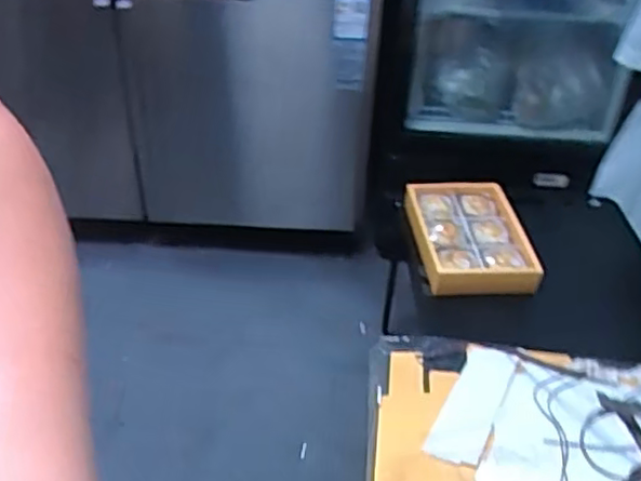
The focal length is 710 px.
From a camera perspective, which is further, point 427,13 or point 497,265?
point 427,13

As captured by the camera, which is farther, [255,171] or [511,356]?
[255,171]

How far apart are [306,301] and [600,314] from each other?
0.766 metres

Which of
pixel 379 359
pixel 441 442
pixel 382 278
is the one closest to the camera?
pixel 441 442

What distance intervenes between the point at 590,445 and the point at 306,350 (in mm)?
894

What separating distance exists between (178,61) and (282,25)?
11.18 inches

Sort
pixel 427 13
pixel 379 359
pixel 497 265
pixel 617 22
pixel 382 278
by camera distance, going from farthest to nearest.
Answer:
pixel 382 278 → pixel 427 13 → pixel 617 22 → pixel 497 265 → pixel 379 359

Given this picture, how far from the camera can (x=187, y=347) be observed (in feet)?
5.601

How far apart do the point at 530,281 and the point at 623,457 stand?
0.376m

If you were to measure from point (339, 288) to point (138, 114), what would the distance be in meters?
0.710

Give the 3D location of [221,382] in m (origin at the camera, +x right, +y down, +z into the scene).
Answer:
(-0.232, 0.331, 1.649)

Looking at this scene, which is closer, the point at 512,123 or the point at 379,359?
the point at 379,359

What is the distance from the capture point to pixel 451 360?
1.120 m

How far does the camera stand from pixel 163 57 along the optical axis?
65.51 inches

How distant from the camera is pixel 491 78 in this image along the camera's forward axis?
1.815 meters

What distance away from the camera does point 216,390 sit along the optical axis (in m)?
1.627

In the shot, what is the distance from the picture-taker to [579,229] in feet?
5.145

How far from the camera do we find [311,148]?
1813mm

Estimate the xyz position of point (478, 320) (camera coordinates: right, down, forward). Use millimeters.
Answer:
(400, 203, 1799)

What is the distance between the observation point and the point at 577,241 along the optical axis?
1.581m

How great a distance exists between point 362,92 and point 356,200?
0.325 m

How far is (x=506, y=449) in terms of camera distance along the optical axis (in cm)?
92.7

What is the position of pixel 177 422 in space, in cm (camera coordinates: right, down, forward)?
(-31.6, 40.2, 155.9)
